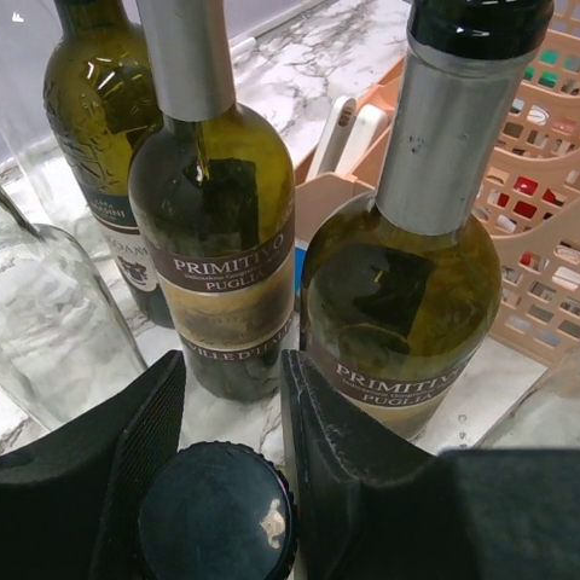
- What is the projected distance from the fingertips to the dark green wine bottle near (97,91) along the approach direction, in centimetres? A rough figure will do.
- 15 cm
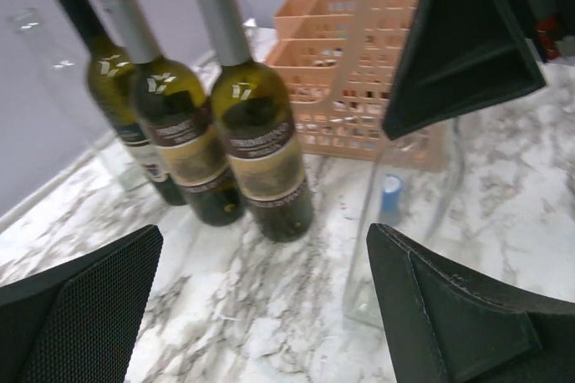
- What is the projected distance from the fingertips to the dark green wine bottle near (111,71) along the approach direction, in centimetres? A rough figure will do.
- 25 cm
